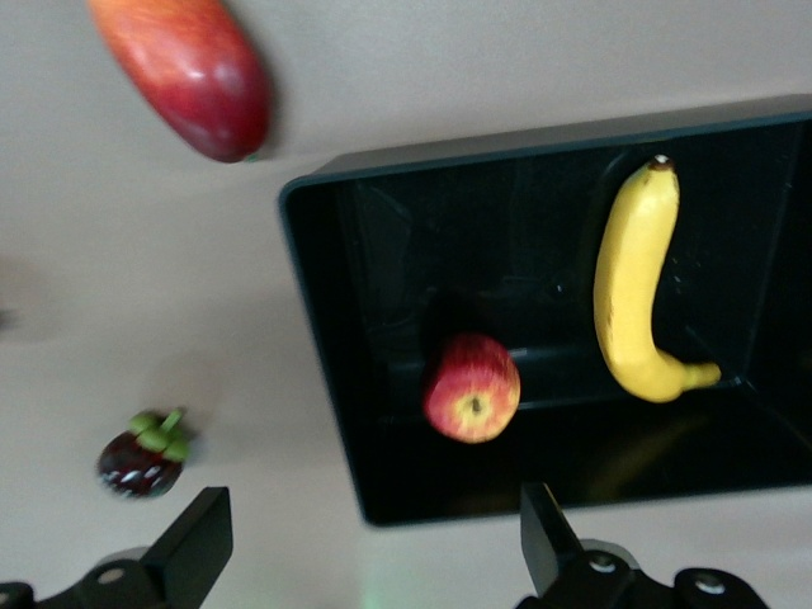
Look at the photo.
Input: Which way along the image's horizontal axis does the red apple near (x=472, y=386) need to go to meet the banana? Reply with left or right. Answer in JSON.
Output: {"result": "right"}
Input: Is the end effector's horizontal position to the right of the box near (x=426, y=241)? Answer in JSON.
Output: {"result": false}
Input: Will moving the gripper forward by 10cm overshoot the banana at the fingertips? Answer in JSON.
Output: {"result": false}
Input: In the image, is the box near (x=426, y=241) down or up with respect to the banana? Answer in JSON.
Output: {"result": "up"}
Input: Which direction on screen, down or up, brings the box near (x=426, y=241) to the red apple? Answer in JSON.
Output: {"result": "down"}
